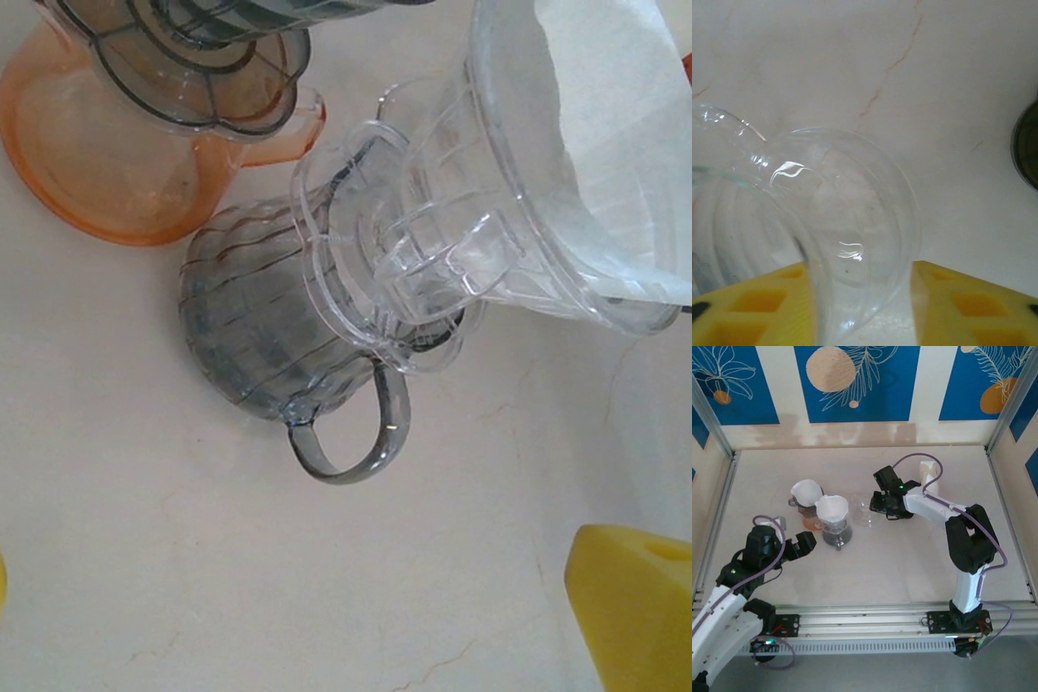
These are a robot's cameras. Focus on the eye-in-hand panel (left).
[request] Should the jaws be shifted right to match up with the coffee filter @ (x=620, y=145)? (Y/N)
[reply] Y
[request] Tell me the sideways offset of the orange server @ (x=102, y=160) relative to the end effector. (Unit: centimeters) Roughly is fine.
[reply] The arm's lateral step to align the jaws with the orange server @ (x=102, y=160) is 8cm left.
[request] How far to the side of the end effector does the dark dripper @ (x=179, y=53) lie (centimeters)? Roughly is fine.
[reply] The lateral shift required before the jaws line up with the dark dripper @ (x=179, y=53) is 3cm left.
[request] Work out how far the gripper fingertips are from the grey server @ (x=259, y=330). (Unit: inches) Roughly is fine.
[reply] The grey server @ (x=259, y=330) is located 5in from the end effector's fingertips.
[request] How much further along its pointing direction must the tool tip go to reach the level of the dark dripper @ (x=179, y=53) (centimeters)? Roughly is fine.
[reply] Counting only the direction the gripper points, the dark dripper @ (x=179, y=53) is ahead of the jaw tips by 14cm.
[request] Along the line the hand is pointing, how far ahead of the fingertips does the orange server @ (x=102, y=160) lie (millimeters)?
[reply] Looking down the gripper's axis, the fingertips are behind the orange server @ (x=102, y=160) by 197mm.
